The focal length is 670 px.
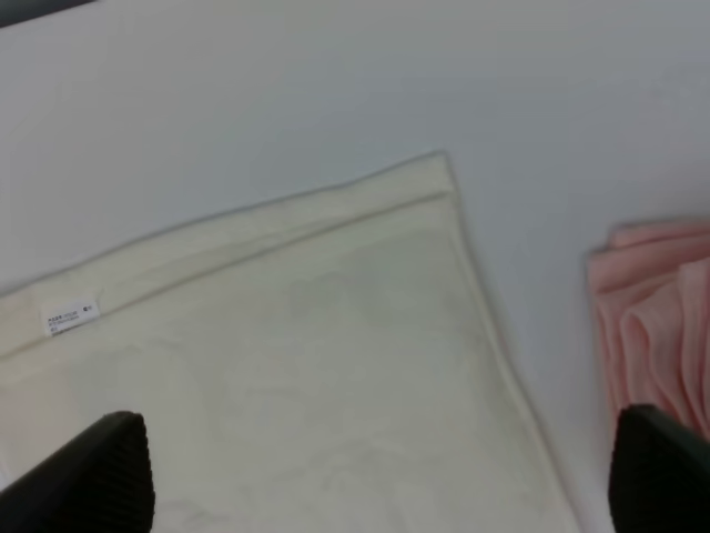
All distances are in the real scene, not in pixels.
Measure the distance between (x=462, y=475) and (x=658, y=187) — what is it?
0.534 feet

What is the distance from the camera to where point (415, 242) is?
1.042ft

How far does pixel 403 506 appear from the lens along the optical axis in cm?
32.2

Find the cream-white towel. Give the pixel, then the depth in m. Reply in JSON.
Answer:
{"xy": [279, 368], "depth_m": 0.321}

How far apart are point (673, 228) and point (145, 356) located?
0.828 feet

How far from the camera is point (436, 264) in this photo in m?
0.318

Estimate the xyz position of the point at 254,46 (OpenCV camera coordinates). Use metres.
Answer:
(-0.049, -0.105, 0.315)

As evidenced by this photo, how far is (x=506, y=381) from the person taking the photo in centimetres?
31.9

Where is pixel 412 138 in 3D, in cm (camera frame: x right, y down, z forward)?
(2.4, -6.3, 31.6)

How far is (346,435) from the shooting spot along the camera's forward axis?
1.054 ft

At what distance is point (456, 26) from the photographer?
1.026 feet

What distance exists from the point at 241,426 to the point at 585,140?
210 mm

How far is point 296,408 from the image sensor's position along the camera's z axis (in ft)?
1.055

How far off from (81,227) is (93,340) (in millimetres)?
54

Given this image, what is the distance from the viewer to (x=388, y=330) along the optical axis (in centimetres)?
31.9
